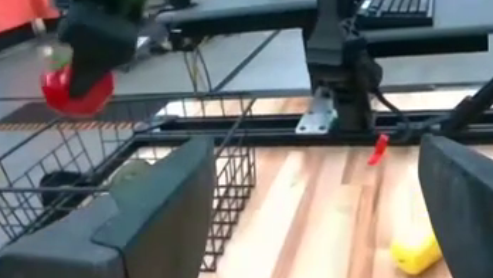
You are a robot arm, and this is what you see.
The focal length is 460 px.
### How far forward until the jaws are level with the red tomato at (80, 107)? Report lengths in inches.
about 12.2 inches

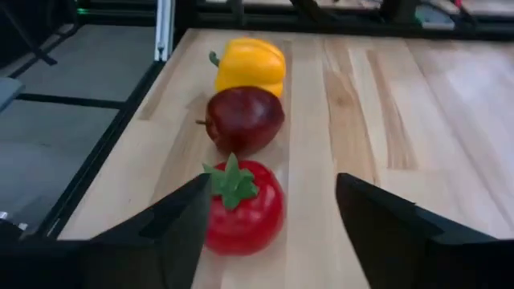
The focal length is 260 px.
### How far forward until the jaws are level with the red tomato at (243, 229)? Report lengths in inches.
about 1.5 inches

